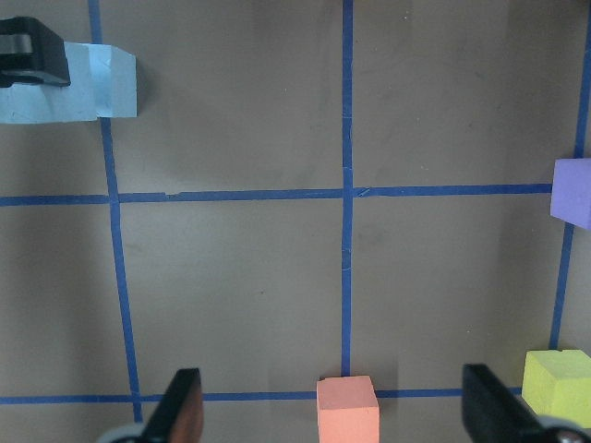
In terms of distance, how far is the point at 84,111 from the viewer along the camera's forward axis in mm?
345

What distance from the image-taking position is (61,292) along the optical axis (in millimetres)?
467

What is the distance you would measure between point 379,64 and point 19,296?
0.452 meters

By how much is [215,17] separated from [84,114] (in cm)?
15.5

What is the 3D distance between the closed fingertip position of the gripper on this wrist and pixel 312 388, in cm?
36.1

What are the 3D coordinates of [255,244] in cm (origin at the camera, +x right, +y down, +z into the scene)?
(-4.4, 2.3, 45.6)

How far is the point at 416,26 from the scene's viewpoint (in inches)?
16.03

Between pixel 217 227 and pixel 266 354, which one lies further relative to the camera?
pixel 266 354

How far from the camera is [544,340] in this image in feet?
1.584

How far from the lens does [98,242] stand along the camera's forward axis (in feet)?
1.494

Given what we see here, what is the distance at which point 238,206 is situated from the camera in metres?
0.447

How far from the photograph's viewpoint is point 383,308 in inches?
18.66

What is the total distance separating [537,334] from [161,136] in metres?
0.463

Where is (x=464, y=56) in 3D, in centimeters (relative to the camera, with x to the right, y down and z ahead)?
(16.2, -16.1, 41.3)

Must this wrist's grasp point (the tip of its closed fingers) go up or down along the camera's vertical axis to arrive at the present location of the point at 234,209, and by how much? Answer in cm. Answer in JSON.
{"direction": "up", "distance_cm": 7.1}

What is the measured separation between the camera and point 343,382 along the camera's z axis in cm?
47.9

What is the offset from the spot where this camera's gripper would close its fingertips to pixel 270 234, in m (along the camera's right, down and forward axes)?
(-0.040, -0.045, 0.294)

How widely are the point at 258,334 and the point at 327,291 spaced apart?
3.65 inches

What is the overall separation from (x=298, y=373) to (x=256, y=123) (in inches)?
11.14

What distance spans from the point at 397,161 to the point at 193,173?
0.685ft

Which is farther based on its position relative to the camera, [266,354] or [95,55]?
[266,354]

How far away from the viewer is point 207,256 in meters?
0.460

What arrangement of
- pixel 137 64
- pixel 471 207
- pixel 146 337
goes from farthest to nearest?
1. pixel 146 337
2. pixel 471 207
3. pixel 137 64

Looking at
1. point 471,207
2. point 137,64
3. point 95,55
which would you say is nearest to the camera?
point 95,55

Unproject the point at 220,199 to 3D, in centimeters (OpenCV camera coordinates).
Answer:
(-7.9, -2.4, 44.6)

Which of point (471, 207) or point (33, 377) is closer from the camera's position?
point (471, 207)

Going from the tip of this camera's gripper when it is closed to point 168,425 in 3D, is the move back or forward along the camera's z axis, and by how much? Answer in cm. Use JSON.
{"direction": "back", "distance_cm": 4.9}
